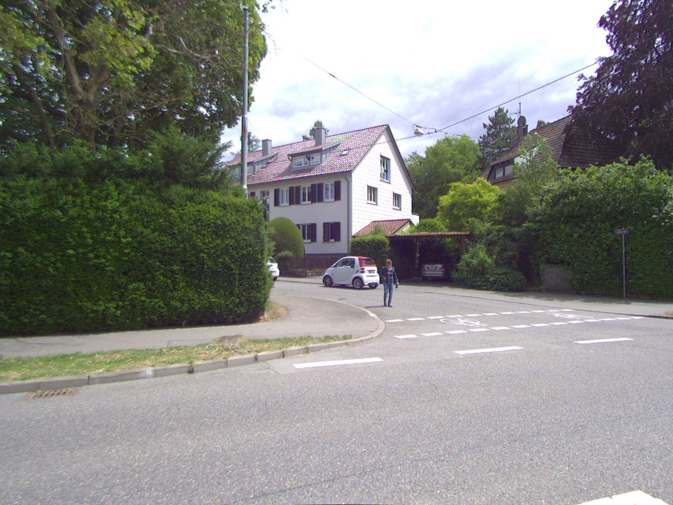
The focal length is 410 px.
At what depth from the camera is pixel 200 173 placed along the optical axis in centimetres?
1049

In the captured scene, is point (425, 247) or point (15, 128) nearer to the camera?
point (15, 128)

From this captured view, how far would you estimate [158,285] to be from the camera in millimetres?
9470

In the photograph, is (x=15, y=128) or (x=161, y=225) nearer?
(x=161, y=225)

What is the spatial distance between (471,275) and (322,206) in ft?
45.1

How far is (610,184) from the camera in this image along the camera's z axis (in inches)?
718

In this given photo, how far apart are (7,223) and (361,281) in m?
14.1

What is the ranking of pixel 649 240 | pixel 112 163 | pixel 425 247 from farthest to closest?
pixel 425 247 → pixel 649 240 → pixel 112 163

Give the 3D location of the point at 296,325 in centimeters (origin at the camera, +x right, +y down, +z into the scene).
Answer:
(-93, 164, 965)

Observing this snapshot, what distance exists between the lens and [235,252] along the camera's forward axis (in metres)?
10.1

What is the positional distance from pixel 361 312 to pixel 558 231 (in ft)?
38.6

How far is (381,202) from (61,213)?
2634 cm

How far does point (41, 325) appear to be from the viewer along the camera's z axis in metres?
8.73

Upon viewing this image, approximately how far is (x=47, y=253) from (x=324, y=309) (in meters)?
6.78

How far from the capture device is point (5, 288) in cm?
855

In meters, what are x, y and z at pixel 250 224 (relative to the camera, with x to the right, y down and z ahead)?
(-2.12, -0.66, 10.32)

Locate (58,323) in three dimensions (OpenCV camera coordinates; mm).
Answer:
(-5854, 1438, 8873)

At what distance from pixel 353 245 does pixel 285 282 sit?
4.78m

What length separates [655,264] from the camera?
16.6 m

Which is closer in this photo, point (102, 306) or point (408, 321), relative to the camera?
point (102, 306)

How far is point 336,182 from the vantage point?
3008 centimetres

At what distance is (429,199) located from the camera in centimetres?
5015

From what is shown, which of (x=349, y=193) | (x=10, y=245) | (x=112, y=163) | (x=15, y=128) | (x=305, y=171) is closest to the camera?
(x=10, y=245)
